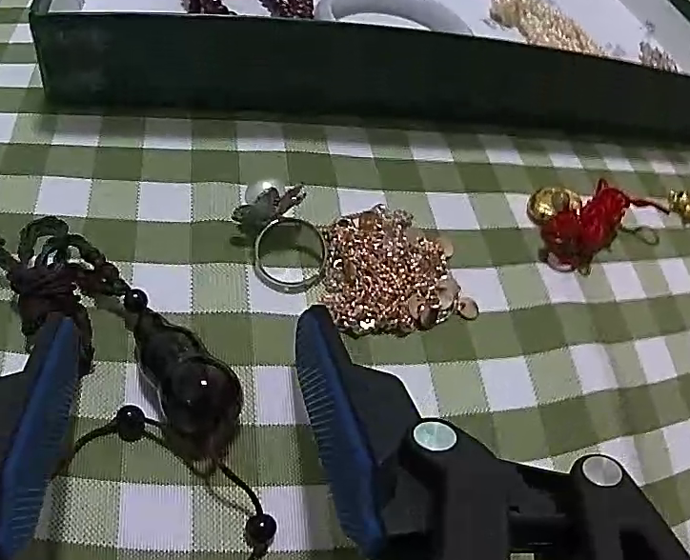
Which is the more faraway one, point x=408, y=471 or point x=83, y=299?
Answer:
point x=83, y=299
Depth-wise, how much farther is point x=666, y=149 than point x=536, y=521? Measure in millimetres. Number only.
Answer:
163
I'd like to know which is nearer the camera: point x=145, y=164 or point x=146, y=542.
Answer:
point x=146, y=542
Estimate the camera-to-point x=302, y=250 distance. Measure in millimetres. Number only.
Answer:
156
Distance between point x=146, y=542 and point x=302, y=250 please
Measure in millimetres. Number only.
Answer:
84
